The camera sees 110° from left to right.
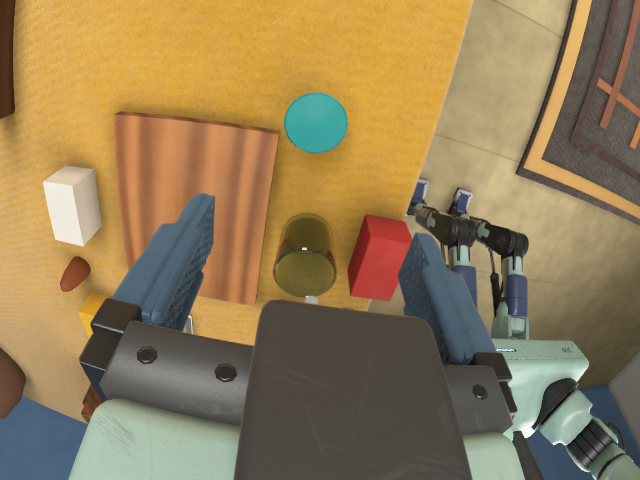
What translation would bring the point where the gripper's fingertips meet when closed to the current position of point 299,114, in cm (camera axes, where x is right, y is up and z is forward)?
(-1.7, 12.6, 16.1)

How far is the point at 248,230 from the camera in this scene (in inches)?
17.46

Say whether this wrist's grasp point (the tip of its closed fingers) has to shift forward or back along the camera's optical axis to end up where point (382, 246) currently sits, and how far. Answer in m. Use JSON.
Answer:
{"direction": "forward", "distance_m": 0.249}

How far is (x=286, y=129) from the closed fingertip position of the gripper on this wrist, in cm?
20.7

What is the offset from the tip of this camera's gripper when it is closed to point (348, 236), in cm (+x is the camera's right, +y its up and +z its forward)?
(4.4, 0.4, 31.2)

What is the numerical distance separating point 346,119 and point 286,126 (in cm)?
6.2

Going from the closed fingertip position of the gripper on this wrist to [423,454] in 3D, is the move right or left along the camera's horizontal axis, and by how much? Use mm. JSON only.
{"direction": "right", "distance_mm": 17}

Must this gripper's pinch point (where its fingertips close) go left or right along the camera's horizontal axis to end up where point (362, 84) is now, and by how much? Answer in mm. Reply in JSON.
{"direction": "right", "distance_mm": 53}

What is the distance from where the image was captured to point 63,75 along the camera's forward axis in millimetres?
324

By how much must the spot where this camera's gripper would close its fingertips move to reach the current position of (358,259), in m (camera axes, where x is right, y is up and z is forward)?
(0.055, -0.027, 0.284)

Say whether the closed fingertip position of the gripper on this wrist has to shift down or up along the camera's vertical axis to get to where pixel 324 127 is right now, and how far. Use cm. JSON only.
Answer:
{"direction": "up", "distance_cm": 11.4}

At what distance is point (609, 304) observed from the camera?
65.20 inches

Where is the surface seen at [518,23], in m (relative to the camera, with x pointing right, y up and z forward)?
(0.703, 0.767, 0.857)

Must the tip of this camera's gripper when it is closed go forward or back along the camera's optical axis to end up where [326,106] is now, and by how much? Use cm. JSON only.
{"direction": "forward", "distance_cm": 15.7}

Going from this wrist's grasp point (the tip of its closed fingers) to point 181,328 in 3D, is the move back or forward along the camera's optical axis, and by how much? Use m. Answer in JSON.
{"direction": "back", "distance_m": 0.049}

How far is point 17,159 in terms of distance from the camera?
15.11 inches

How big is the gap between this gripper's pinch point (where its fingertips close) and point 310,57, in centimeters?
27.3

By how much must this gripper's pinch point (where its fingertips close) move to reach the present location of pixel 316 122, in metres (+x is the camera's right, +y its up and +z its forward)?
(0.000, 0.118, 0.164)

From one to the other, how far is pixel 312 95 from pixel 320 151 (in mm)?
61

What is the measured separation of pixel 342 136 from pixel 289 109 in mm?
61
